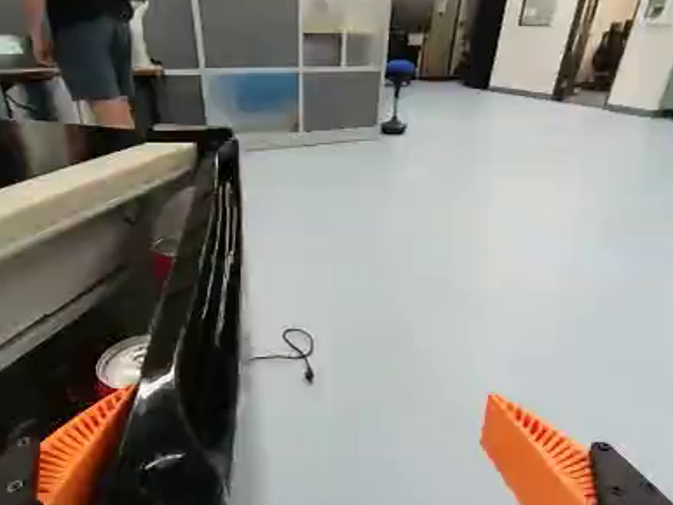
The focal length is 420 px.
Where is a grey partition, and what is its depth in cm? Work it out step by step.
Pixel: (255, 56)
Opposite edges: (201, 29), (299, 29)
Span in the image = 299 − 201 = 98 px
Physical span ≈ 79.2 cm
Depth = focal length × physical span / span in the image = 420 × 79.2 / 98 = 339.4 cm
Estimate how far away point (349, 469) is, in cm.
101.9
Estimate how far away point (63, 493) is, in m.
0.117
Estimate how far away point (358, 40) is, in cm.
368.3
